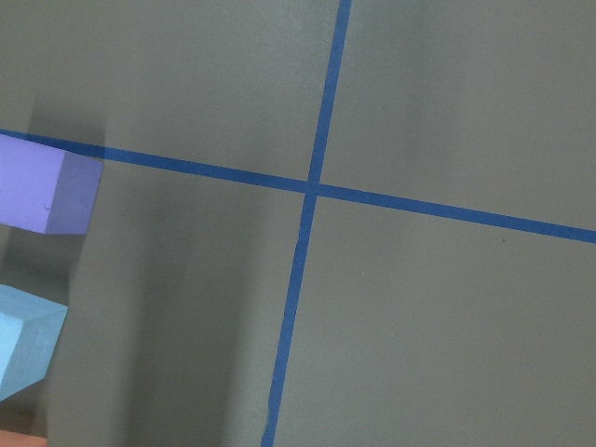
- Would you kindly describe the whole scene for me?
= The photo looks down on a grey surface marked with two blue lines that cross near the middle. Along the left edge are a purple block, a light blue block below it, and part of an orange object in the bottom corner. The rest of the surface is empty.
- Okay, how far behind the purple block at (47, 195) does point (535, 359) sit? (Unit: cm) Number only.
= 5.7
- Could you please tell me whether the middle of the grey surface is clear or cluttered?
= The middle of the surface is clear, with only blue lines crossing it.
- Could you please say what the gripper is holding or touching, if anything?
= No gripper is visible in the photo, and nothing can be seen being held or touched.
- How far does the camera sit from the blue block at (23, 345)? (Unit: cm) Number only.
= 30.8
